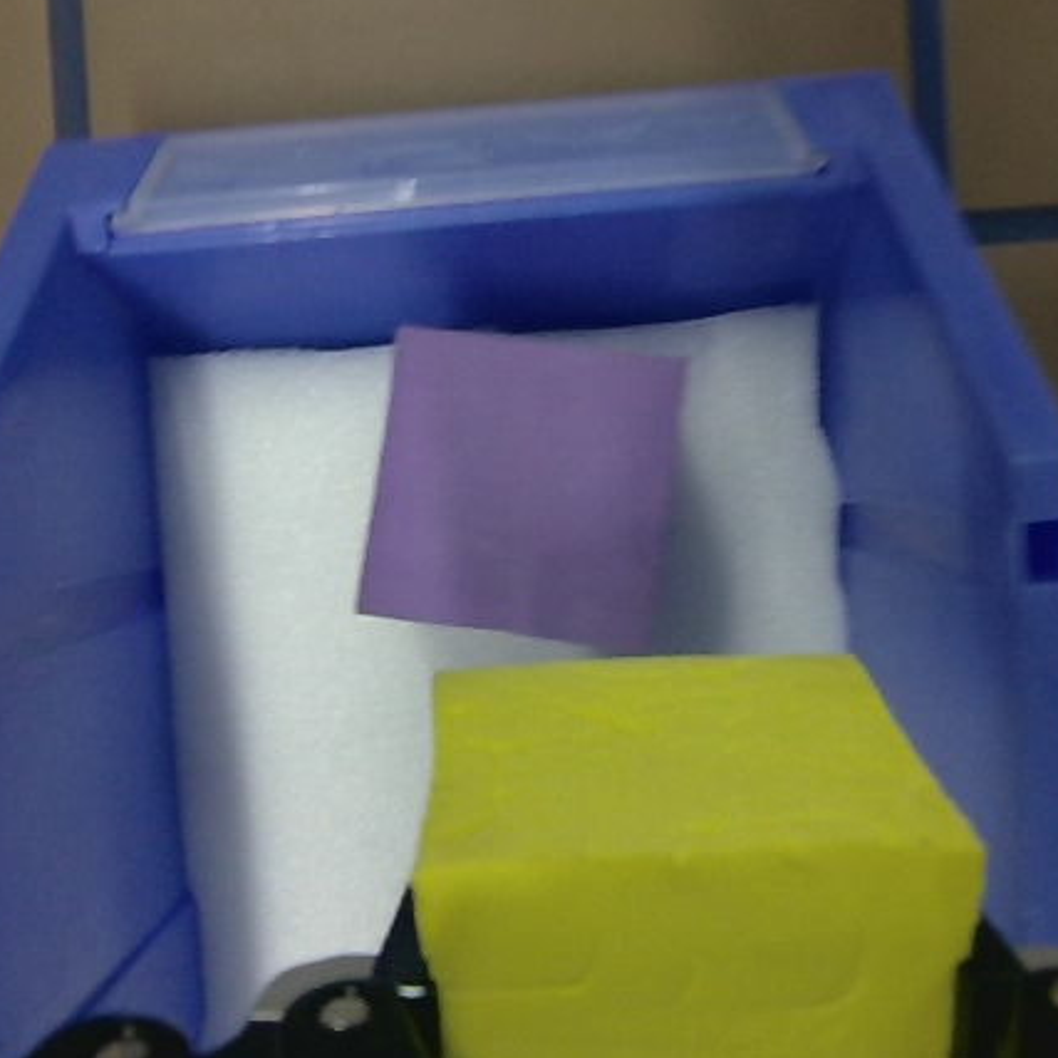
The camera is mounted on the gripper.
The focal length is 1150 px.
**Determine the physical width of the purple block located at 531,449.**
A gripper closing on the purple block located at 531,449 needs an opening of about 5.7 cm.

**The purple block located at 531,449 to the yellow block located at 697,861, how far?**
distance from the purple block located at 531,449 to the yellow block located at 697,861 is roughly 12.3 cm

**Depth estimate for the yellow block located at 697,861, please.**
Seen from the camera, the yellow block located at 697,861 lies at a depth of 11.6 cm.

